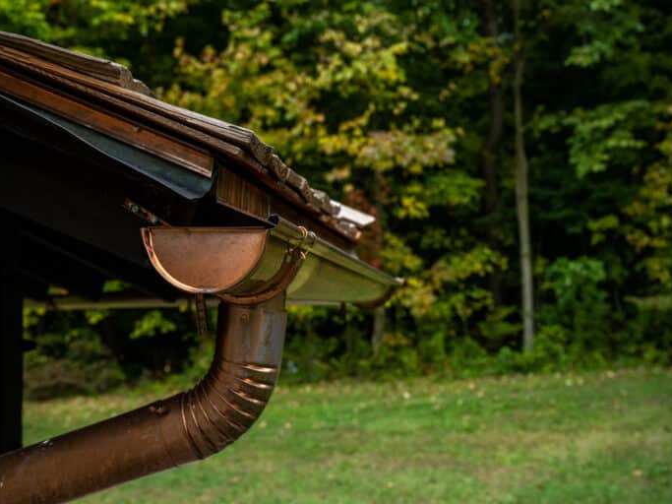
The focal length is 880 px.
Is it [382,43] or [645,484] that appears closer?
[645,484]

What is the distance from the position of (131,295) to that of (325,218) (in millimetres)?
1712

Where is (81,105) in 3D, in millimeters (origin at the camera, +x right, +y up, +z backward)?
(-544, 312, -1873)

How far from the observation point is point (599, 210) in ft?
50.5

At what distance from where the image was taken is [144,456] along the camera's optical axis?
2067 millimetres

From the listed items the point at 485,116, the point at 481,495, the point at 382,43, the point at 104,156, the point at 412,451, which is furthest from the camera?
the point at 485,116

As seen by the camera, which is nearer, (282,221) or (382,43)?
(282,221)

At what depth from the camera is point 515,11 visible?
557 inches

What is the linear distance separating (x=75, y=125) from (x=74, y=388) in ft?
39.8

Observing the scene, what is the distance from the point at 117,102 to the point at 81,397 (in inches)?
473

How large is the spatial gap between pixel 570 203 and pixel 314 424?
7793mm

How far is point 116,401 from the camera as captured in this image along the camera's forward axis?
1221 centimetres

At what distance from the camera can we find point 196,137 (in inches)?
70.5

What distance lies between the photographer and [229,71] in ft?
41.1

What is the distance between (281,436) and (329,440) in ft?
1.85

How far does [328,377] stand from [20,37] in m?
11.7

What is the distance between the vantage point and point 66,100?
188 cm

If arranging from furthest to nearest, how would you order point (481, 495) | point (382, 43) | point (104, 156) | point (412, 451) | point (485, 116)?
point (485, 116) > point (382, 43) > point (412, 451) > point (481, 495) > point (104, 156)

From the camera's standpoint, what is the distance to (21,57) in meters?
1.88

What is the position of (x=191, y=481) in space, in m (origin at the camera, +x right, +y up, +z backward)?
(-1.22, -1.93, -7.39)

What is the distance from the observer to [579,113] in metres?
13.9

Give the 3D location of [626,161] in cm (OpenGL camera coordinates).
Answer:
(466, 145, -1417)

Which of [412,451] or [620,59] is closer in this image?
[412,451]
